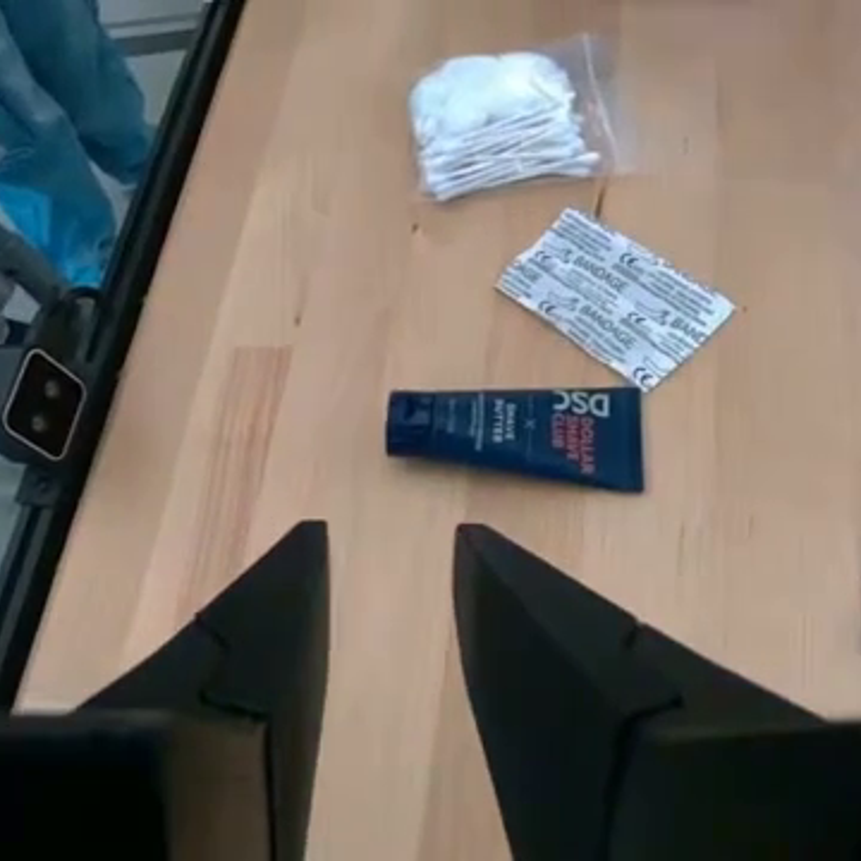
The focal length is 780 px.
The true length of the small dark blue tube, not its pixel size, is 10 cm.
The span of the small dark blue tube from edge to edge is 3 cm.
